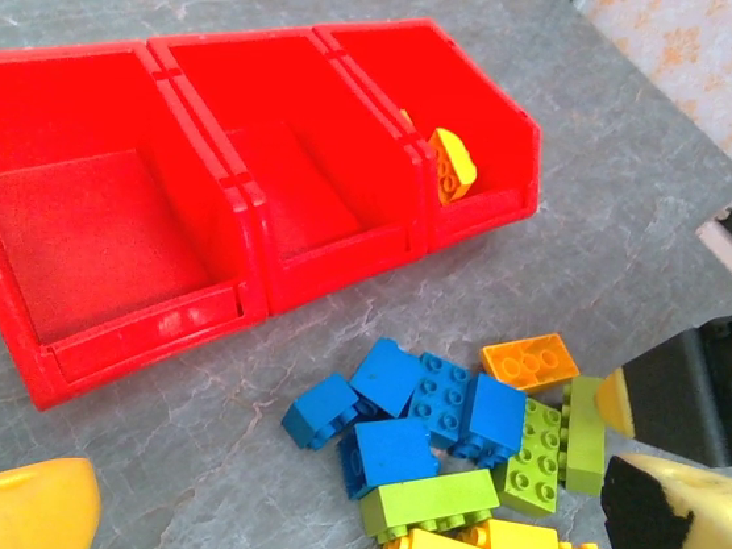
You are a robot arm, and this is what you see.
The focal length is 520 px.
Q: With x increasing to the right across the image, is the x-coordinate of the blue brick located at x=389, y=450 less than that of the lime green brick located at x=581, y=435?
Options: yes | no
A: yes
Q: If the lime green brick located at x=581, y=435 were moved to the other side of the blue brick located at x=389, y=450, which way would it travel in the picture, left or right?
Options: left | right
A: left
